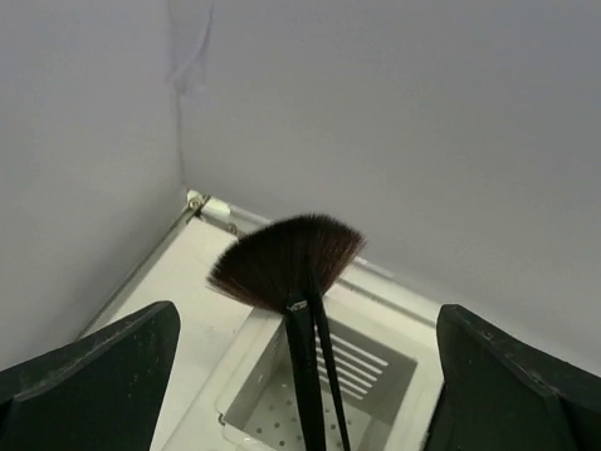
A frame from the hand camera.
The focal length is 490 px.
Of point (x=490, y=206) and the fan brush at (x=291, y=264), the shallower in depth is the fan brush at (x=291, y=264).
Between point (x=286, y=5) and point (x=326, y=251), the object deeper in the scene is point (x=286, y=5).
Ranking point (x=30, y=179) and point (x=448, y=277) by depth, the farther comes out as point (x=448, y=277).
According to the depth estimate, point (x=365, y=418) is 33.0cm from the camera.
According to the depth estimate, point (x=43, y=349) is 37.7cm from the camera.
